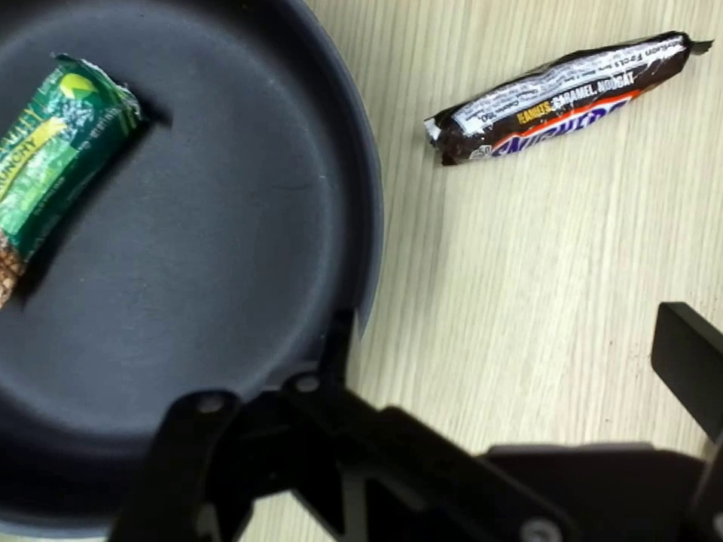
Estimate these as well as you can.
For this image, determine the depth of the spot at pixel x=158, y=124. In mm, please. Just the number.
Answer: 297
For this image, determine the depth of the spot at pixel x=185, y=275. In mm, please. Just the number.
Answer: 302
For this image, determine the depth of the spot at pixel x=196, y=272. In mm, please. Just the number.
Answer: 301
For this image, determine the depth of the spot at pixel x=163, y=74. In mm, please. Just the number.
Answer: 295
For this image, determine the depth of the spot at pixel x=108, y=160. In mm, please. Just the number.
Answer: 301
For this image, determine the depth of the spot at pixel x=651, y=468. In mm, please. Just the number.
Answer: 86
